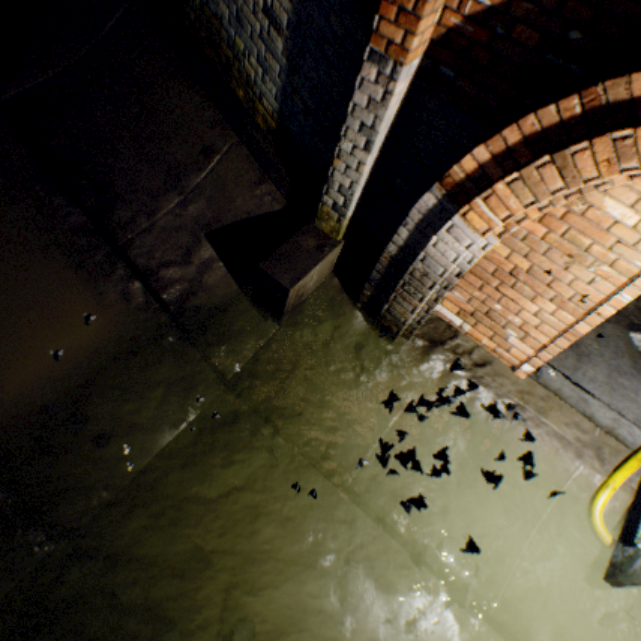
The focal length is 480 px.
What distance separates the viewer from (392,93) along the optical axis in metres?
2.86

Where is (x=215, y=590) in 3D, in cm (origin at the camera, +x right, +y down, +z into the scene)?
(-74, 184, 333)

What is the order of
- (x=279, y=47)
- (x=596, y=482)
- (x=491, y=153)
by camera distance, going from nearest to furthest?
1. (x=491, y=153)
2. (x=279, y=47)
3. (x=596, y=482)

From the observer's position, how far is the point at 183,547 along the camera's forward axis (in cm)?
341

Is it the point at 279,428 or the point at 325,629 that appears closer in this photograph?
the point at 325,629

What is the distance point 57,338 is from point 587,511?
4.18m

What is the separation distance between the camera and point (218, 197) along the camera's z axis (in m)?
4.07

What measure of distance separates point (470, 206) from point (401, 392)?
179 centimetres

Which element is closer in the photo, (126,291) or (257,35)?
(257,35)

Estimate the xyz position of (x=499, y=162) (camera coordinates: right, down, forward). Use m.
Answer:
(0.96, -0.87, 2.69)

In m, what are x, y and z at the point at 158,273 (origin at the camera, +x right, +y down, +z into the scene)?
(-1.34, -0.39, 3.80)

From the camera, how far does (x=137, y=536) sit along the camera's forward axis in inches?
133

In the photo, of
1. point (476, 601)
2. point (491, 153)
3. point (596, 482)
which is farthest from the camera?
point (596, 482)

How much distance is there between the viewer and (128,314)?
12.2ft

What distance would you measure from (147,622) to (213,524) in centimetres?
71

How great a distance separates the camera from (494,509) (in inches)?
154

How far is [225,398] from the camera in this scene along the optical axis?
403 centimetres

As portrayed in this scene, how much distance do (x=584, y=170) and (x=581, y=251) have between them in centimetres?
95

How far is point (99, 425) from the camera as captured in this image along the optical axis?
3474 millimetres

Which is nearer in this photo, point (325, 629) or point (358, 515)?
point (325, 629)

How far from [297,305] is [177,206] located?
133cm

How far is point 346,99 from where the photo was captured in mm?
3338

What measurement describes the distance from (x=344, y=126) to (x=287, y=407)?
2.21 metres
